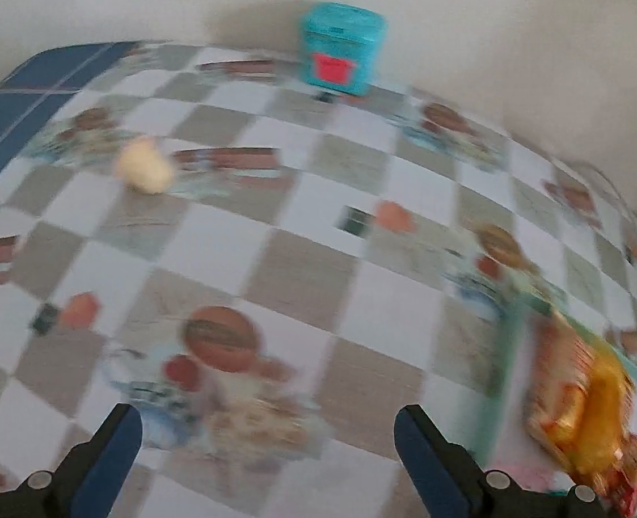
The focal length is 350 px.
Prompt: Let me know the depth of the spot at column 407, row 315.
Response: From where the picture was taken, the spot at column 407, row 315 is about 232 mm away.

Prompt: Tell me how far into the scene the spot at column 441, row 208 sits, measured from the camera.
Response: The spot at column 441, row 208 is at a depth of 289 mm.

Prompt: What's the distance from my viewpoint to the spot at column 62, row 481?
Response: In camera coordinates, the spot at column 62, row 481 has a depth of 51 mm.

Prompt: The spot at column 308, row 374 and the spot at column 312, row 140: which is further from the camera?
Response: Given the spot at column 308, row 374 and the spot at column 312, row 140, the farther one from the lens is the spot at column 312, row 140.

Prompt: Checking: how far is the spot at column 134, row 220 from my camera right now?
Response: The z-distance from the camera to the spot at column 134, row 220 is 243 mm.

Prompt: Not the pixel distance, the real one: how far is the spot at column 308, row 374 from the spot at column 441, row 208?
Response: In the real scene, the spot at column 308, row 374 and the spot at column 441, row 208 are separated by 182 mm, point to point.

